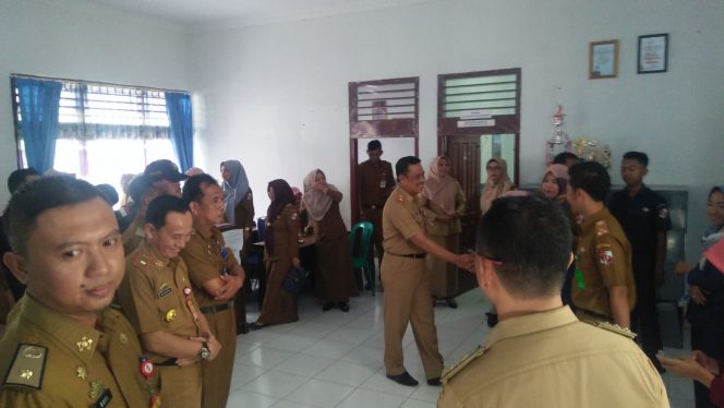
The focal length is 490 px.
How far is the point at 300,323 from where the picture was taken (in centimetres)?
484

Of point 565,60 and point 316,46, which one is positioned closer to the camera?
point 565,60

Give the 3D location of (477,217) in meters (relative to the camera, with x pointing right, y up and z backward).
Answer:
(1.39, -0.16, -5.90)

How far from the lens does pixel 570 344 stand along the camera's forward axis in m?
0.94

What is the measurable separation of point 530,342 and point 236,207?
460cm

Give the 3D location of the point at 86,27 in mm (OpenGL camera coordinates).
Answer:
(-3442, 2201, -6105)

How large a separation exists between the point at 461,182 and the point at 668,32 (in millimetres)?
2568

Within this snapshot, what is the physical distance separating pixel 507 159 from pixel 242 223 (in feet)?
10.5

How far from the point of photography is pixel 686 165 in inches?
188

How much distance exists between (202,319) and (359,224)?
3.76 m

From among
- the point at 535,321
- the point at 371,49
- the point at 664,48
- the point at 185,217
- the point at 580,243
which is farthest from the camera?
the point at 371,49

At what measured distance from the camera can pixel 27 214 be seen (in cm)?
105

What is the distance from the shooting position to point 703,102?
15.3ft

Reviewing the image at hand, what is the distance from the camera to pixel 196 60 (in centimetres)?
762

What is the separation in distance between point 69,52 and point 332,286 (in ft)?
14.0

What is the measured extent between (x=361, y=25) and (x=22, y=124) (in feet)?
13.6

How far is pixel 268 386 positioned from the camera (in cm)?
351

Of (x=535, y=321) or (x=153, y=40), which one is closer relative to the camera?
(x=535, y=321)

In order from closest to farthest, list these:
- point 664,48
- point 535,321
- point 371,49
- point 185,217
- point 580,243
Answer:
1. point 535,321
2. point 185,217
3. point 580,243
4. point 664,48
5. point 371,49

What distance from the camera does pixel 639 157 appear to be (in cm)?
364

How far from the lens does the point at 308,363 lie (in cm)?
388

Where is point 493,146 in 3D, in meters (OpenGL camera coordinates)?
(1.64, 0.72, -6.10)
